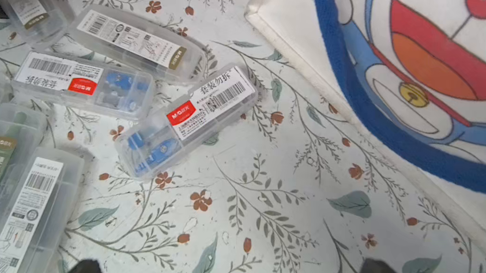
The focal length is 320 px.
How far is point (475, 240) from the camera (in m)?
0.243
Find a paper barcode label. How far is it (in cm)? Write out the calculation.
Position in the image: (227, 89)
Endpoints: (173, 128), (245, 77)
Apparent size = √((245 − 173)² + (128 − 77)²) = 88 px
Real size ≈ 7.7 cm
Depth = focal length × real size / apparent size = 320 × 7.7 / 88 = 28.0 cm
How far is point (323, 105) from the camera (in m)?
0.294
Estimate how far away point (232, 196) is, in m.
0.262
